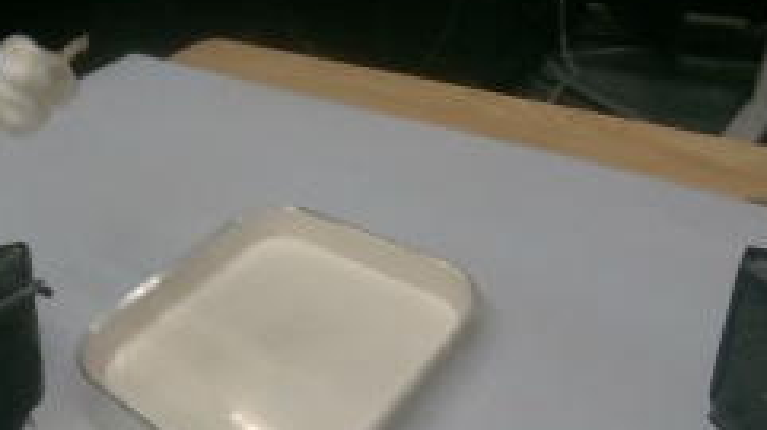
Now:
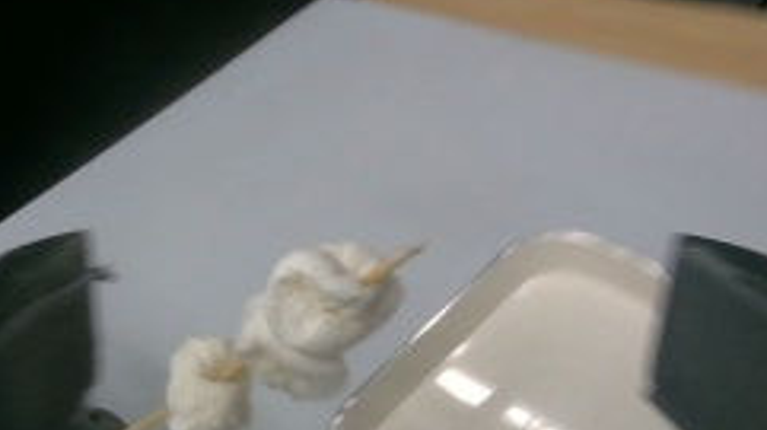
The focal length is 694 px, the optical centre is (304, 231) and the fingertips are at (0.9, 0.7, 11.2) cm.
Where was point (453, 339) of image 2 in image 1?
[188, 285]
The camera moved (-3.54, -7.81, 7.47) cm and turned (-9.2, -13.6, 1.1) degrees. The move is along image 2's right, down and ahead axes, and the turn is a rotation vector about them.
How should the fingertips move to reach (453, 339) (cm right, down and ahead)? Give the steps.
Match in image 1: (188, 285)
Lens distortion: small
Without the rotation = (188, 285) rotated by (9.2, 13.6, -1.1) degrees = (354, 173)
Disparity in y = 173 − 339 = -166 px
Pixels from centre = 173 − 231 = -58 px
Depth = (focal length × move down − pixels from centre × move ahead) ÷ disparity = (694 × (-7.81) − (-58) × 7.47) ÷ (-166) = (-5420.14 − (-433.26)) ÷ (-166) = -4986.88 ÷ (-166) = 30.0 cm
Right of the camera = (x − centre x) × depth ÷ focal length = (453 − 304) × 30.0 ÷ 694 = 6.4 cm
Down from the camera = (y − centre y) × depth ÷ focal length = (339 − 231) × 30.0 ÷ 694 = 4.7 cm
Offset = (right, down, depth) − fingertips = (6.4, 4.7, 30.0) − (0.9, 0.7, 11.2) = (5.5, 4.0, 18.8) cm
Between the fingers? no
